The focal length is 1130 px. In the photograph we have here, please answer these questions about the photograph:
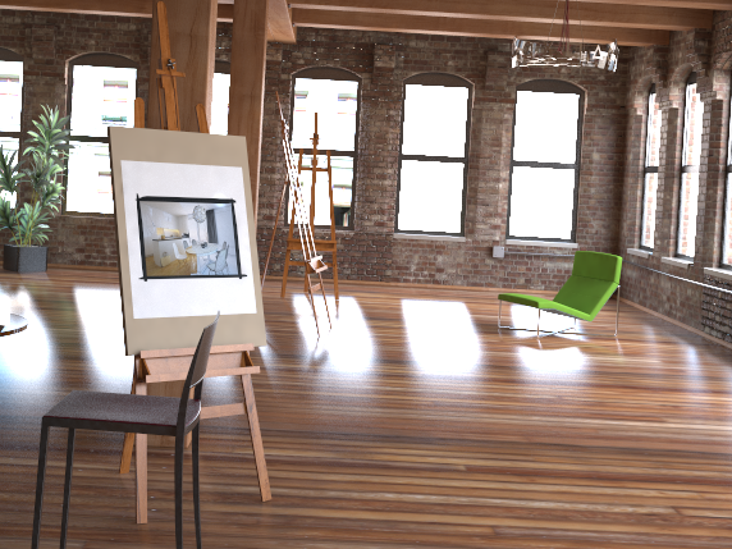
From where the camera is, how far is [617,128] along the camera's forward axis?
14920 millimetres

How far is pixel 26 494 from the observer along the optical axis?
4.81 meters

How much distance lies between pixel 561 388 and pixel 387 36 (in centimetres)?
774

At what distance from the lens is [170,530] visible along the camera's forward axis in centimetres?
447

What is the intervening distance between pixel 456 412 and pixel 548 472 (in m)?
1.38

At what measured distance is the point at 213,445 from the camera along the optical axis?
5.83m

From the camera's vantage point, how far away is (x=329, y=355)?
894cm

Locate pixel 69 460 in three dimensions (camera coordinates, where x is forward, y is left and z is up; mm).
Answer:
(3456, 894, -558)

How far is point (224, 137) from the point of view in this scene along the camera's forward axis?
199 inches

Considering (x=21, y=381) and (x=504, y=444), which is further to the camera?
(x=21, y=381)

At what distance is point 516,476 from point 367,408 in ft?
5.17

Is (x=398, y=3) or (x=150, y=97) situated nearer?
(x=150, y=97)

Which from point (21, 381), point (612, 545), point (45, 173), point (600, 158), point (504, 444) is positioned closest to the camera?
point (612, 545)

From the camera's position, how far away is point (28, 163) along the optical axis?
14714mm

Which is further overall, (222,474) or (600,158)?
(600,158)

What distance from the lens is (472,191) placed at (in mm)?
14971

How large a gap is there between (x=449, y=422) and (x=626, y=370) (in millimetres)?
2814

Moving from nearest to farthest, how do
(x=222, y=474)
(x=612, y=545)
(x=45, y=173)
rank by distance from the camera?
(x=612, y=545), (x=222, y=474), (x=45, y=173)

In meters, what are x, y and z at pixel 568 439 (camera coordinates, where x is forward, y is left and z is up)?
(6.47, -1.14, -0.92)

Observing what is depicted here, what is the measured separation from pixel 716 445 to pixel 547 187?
885 cm

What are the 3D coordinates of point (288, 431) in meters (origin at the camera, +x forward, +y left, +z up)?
(6.25, 0.42, -0.85)

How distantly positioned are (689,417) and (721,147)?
4965mm

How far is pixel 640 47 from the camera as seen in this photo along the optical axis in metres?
14.2
